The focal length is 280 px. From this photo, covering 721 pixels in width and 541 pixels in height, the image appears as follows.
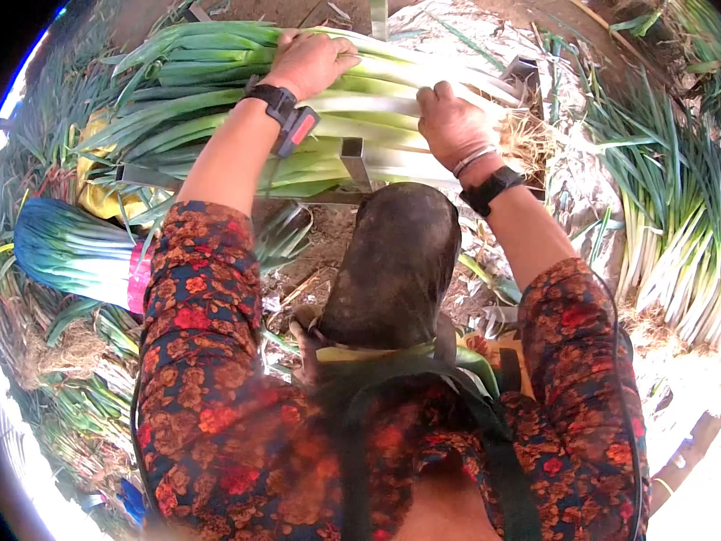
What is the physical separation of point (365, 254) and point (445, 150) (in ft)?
0.502

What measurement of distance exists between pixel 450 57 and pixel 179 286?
2.987 feet

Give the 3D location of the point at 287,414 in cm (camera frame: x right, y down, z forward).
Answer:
(-5.0, 9.5, 16.3)

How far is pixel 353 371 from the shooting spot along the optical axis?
289mm

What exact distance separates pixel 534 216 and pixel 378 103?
23.3 cm

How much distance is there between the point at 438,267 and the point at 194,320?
0.786ft

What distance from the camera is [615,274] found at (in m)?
0.640

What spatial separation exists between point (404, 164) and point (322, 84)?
0.264m

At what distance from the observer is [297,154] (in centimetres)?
37.4

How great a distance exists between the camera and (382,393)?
0.231 metres

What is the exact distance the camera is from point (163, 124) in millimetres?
330

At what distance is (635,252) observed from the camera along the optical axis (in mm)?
575

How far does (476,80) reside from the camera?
37.3 cm

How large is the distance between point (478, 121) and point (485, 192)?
89 millimetres

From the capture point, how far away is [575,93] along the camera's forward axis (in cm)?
58.3

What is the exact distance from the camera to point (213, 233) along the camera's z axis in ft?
0.675

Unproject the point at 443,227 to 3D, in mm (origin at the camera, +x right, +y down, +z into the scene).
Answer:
(84, -44, 273)

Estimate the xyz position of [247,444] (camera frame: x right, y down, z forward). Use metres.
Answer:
(-0.067, 0.097, 0.126)
